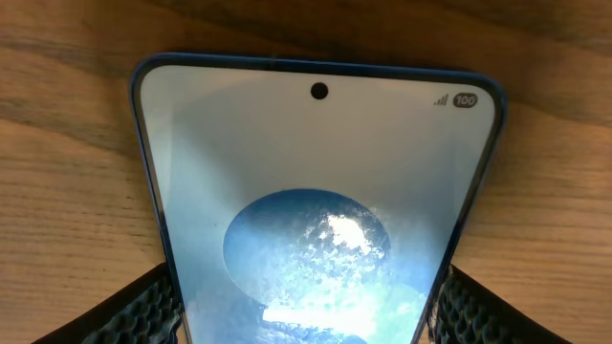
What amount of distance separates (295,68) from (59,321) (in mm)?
121

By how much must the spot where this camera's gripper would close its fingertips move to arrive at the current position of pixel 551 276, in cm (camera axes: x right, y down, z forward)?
(7.9, 0.0, 0.4)

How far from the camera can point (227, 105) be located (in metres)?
0.064

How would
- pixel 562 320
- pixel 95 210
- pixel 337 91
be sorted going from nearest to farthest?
pixel 337 91
pixel 95 210
pixel 562 320

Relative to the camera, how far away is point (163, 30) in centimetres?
6.3

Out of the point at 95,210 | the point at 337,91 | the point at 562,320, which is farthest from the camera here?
the point at 562,320

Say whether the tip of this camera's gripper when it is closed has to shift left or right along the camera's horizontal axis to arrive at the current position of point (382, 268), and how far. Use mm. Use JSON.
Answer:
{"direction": "right", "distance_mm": 20}

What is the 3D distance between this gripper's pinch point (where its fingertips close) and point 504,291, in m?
0.067

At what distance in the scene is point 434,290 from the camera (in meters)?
0.088

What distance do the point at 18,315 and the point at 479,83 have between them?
15.9 centimetres

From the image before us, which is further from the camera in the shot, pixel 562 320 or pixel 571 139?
pixel 562 320

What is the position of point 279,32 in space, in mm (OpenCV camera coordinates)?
(-6, -29, 64)

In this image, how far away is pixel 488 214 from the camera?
0.285 ft

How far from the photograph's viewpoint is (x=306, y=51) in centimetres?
6.6

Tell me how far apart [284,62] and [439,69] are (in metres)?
0.034

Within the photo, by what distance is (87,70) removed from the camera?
0.219ft

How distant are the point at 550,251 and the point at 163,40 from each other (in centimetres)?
12.0

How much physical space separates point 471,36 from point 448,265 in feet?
0.192

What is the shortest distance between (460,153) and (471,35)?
25 millimetres

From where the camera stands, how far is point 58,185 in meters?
0.081

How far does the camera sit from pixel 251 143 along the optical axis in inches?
2.66

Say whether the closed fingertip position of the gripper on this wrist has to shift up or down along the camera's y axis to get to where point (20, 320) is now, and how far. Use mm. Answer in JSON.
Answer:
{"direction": "down", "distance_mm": 18}

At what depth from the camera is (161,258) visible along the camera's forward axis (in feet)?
0.308

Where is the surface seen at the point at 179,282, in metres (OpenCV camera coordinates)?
(-0.036, 0.030, 0.085)

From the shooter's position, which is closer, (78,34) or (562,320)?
(78,34)

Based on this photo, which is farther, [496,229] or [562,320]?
[562,320]

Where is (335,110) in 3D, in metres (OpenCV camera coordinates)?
(0.005, -0.013, 0.065)
